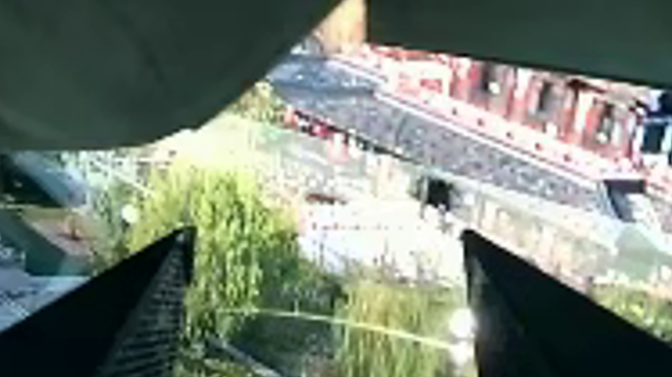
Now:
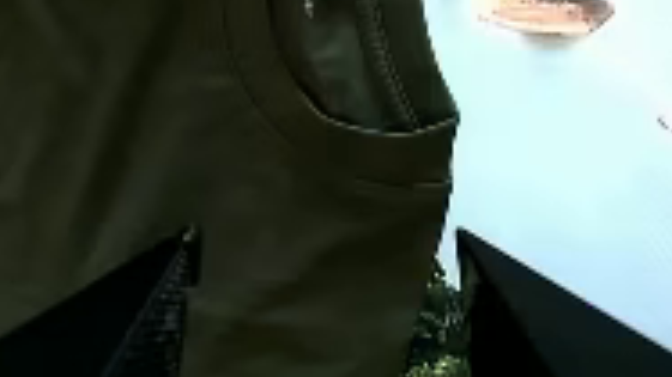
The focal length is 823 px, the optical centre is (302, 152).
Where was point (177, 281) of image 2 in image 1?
on the gripper
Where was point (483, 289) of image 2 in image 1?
on the gripper
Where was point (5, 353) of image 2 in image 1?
on the gripper
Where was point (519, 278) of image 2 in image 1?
on the gripper
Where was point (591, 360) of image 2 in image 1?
on the gripper
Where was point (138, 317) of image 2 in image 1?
on the gripper
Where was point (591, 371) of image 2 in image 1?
on the gripper
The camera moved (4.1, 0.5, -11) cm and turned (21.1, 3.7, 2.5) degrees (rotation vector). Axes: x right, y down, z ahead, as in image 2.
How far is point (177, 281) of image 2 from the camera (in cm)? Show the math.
In image 1: it moves with the camera, so can't triangulate
Depth ≈ 14.8 cm
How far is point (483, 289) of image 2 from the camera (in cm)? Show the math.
In image 1: it moves with the camera, so can't triangulate
Depth ≈ 14.4 cm
